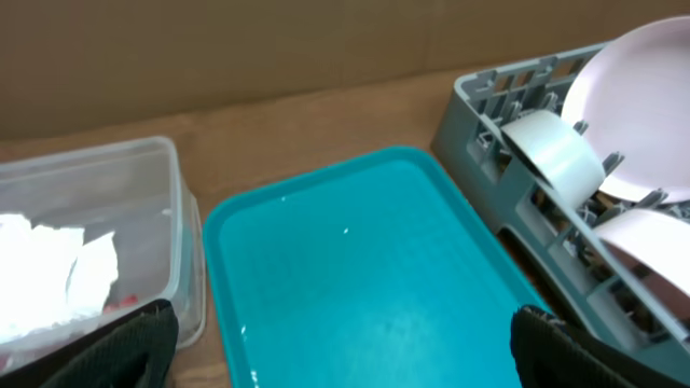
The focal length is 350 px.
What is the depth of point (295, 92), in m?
0.564
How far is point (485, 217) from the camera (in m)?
0.424
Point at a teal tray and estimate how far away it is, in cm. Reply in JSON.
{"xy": [370, 286], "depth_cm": 37.4}
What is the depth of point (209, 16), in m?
0.442
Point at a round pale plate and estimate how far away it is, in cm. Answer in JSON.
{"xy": [629, 95], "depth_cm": 39.2}
